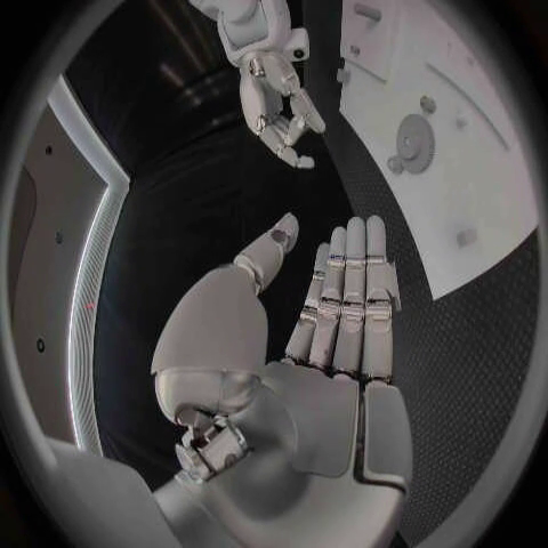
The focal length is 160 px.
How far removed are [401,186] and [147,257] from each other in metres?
1.172

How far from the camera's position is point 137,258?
79.4 cm

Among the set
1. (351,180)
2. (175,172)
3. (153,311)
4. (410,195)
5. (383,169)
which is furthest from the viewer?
(175,172)

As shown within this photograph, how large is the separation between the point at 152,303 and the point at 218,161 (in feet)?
2.778

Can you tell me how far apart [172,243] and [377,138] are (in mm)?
970

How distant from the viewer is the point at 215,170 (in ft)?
2.985

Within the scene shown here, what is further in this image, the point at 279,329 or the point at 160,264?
the point at 160,264

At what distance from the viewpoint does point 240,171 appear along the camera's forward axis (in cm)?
86.7

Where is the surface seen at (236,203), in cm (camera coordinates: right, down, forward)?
(-21.6, -29.9, 78.8)

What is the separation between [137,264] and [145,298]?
0.248 metres

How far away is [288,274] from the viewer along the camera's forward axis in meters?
0.567

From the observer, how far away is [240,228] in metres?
0.729

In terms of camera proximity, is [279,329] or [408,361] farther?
[279,329]

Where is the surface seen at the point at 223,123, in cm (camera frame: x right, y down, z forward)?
(-45.7, -101.5, 103.9)

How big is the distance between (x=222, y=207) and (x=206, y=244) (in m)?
0.195

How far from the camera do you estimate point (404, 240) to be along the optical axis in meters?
0.191

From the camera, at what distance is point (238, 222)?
2.454 ft

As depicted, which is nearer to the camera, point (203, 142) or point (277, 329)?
point (277, 329)

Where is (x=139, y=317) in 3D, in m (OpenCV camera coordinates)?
(-0.777, 0.204, 0.659)

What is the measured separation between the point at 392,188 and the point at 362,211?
0.421ft

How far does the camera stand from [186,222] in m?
0.807

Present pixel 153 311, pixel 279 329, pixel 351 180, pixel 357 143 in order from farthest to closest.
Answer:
1. pixel 153 311
2. pixel 279 329
3. pixel 351 180
4. pixel 357 143

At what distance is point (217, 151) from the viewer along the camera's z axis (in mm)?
980
